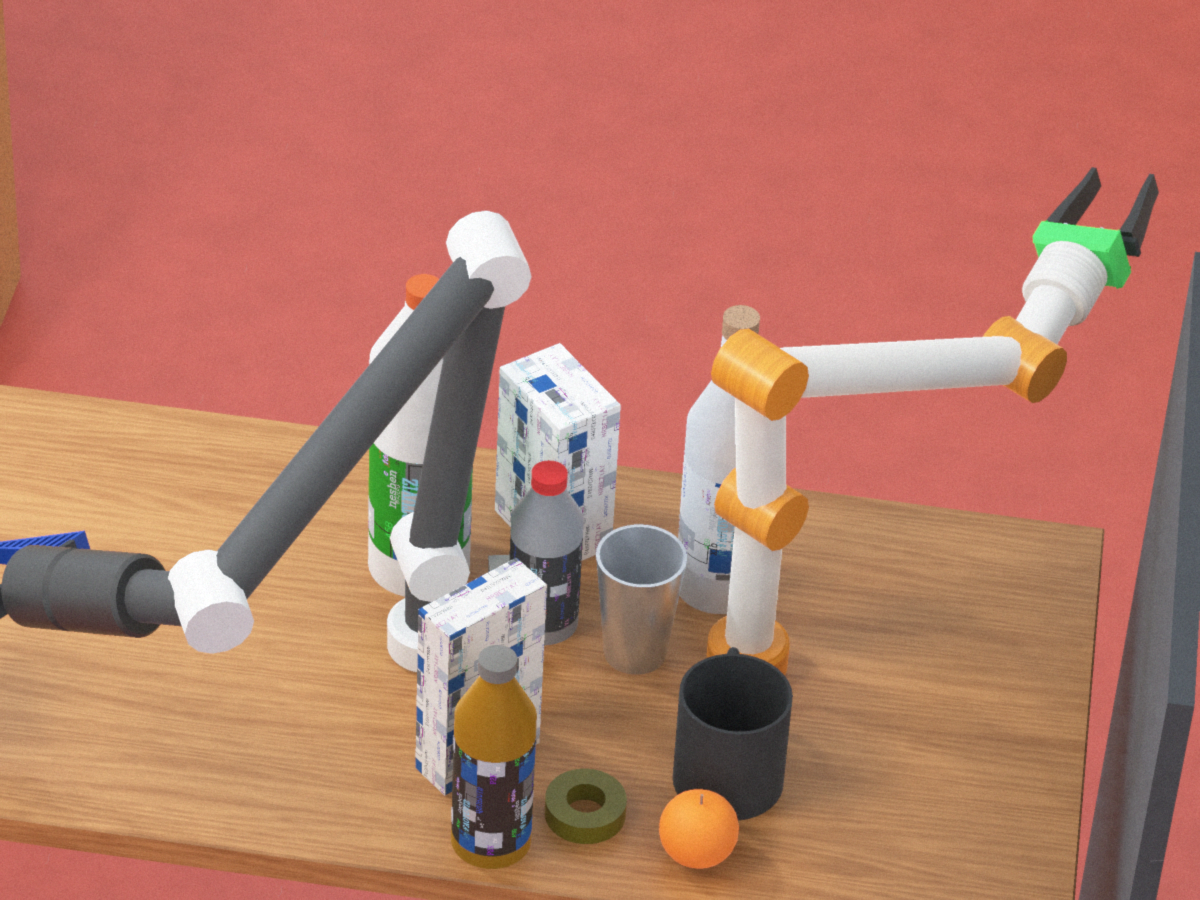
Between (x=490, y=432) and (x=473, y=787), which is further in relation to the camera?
(x=490, y=432)

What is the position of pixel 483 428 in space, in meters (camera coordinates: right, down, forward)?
(-0.139, -0.026, 4.918)

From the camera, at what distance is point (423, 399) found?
3.38m

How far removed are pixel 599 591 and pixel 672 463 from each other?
146.2 cm

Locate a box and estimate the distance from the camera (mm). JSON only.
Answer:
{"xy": [458, 647], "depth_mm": 3250}

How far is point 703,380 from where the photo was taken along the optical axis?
5.00 m

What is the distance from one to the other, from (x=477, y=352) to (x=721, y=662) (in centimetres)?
33.3

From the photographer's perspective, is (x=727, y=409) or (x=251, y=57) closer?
(x=727, y=409)

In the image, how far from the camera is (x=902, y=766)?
3.40 meters

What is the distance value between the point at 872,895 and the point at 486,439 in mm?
1689

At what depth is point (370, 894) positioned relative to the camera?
14.296ft

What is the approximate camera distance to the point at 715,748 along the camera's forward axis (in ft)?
10.81

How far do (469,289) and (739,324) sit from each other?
273 millimetres

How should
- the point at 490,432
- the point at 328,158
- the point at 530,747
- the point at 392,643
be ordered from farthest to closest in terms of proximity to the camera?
the point at 328,158 > the point at 490,432 > the point at 392,643 > the point at 530,747

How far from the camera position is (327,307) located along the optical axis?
5.07 metres

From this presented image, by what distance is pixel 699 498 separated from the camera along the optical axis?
11.318 feet

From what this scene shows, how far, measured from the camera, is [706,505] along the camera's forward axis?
11.317 feet

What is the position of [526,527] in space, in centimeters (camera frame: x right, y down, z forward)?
(-6.1, 6.4, 341.3)
